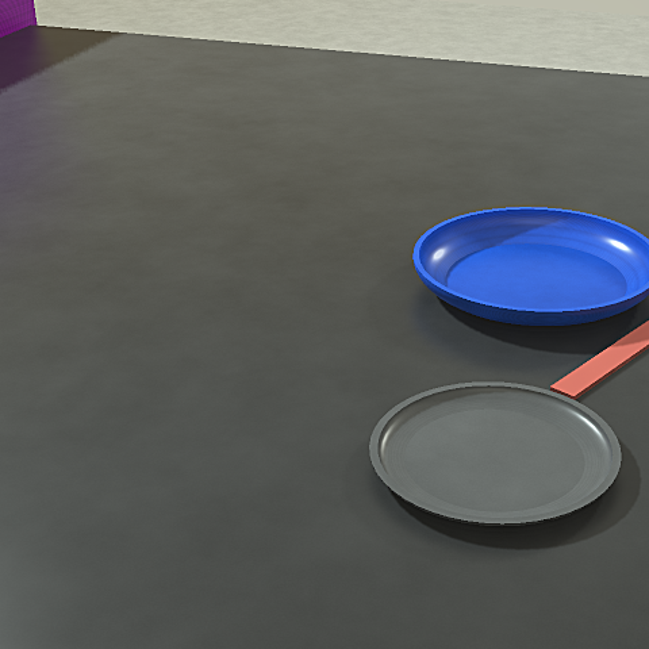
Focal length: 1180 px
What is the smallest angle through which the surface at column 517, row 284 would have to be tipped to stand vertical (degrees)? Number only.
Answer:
90
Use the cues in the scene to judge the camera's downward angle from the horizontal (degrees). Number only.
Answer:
28
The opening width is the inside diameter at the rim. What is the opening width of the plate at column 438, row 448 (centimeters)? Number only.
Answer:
12.3
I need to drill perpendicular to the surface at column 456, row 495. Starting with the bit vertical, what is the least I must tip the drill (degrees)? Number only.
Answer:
0
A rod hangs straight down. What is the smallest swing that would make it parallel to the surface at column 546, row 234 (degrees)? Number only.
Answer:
58
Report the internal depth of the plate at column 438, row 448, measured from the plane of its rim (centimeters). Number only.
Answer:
0.7
